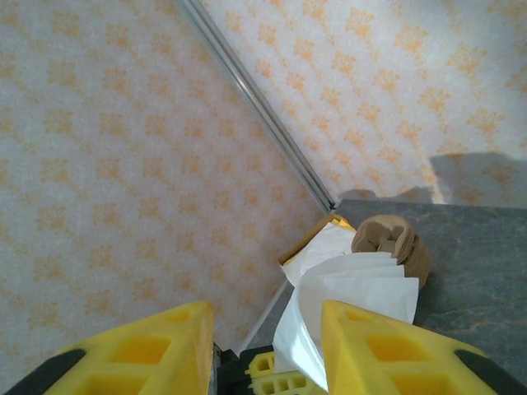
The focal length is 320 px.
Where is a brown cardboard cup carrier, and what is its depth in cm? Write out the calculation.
Pixel: (389, 234)
Edges: (360, 225), (431, 263)
Apparent size = sqrt((431 - 360)^2 + (263 - 225)^2) = 81 px
Actual size: about 15.2 cm
Distance from the camera = focal length * actual size / apparent size = 320 * 15.2 / 81 = 60.0 cm
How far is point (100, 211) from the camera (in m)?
0.67
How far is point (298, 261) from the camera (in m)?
0.86
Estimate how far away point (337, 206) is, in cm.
104.0
